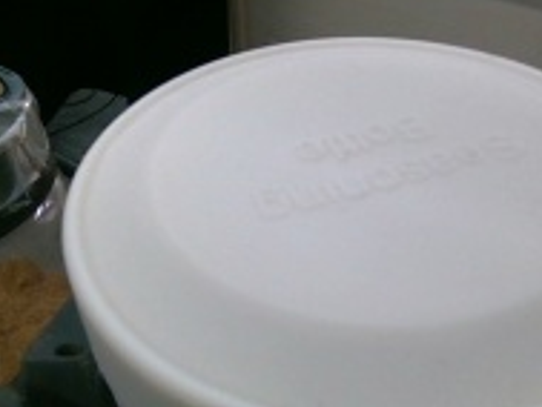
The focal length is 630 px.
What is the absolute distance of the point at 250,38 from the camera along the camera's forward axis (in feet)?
5.645

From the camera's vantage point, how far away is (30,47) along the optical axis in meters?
1.290

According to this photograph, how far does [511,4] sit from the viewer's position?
125.4 centimetres

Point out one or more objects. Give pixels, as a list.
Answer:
- white-lidded jar [385,322]

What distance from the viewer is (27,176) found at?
0.426 feet

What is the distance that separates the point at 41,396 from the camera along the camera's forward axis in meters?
0.075

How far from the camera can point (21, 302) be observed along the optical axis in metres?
0.136

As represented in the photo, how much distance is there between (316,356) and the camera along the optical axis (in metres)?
0.053

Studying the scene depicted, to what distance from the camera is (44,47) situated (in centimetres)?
131.6
